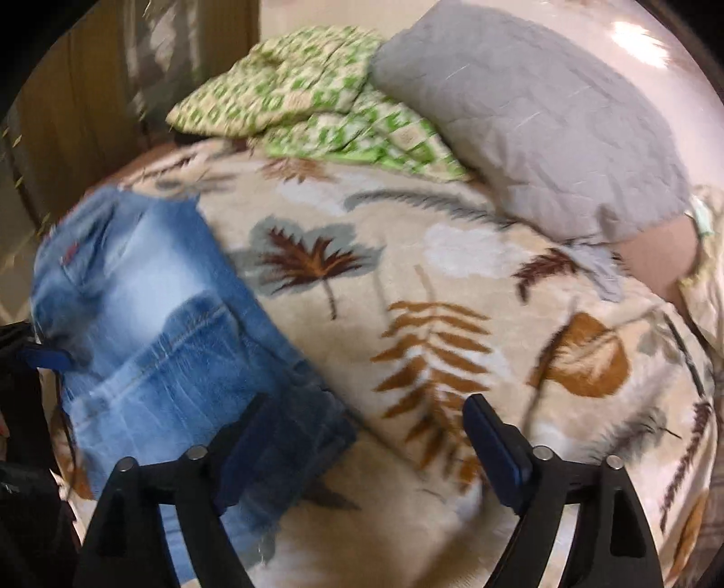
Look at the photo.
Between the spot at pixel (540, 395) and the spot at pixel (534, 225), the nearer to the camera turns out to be the spot at pixel (540, 395).
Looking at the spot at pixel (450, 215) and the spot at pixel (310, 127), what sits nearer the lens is the spot at pixel (450, 215).
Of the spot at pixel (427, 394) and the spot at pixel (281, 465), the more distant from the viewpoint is the spot at pixel (427, 394).
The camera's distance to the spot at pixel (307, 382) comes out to 15.5 cm.
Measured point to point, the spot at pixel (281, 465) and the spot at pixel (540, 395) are 18.8 cm apart.
